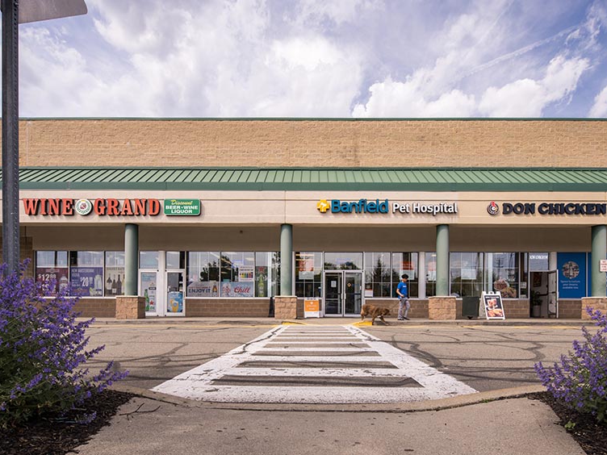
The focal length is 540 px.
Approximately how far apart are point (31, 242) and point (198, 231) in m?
7.64

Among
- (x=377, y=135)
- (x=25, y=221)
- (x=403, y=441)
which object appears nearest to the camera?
(x=403, y=441)

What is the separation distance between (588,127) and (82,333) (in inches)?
1074

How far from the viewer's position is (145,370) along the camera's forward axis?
30.6 ft

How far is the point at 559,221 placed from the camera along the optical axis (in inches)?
870

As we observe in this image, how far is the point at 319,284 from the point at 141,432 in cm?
1952

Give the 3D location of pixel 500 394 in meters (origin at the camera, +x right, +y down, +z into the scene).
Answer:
(2.45, 2.07, 6.73)

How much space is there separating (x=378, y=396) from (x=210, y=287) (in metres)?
18.6

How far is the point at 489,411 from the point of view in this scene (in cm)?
603

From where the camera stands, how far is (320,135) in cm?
2674

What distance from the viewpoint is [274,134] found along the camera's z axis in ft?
87.9

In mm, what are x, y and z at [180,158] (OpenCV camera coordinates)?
(-6050, -3395, 26903)

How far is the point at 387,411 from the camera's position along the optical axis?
6287 mm

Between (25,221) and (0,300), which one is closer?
(0,300)

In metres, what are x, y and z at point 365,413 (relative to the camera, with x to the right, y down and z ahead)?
(0.71, 2.13, 6.22)

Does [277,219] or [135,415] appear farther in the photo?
[277,219]

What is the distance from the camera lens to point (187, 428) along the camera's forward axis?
542 centimetres

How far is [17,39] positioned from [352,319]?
63.1 ft

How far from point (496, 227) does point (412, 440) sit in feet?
68.5

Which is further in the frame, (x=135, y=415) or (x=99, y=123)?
(x=99, y=123)

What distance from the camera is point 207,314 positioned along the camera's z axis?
2460 cm

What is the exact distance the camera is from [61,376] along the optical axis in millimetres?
5442

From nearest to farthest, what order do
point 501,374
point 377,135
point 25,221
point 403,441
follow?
1. point 403,441
2. point 501,374
3. point 25,221
4. point 377,135
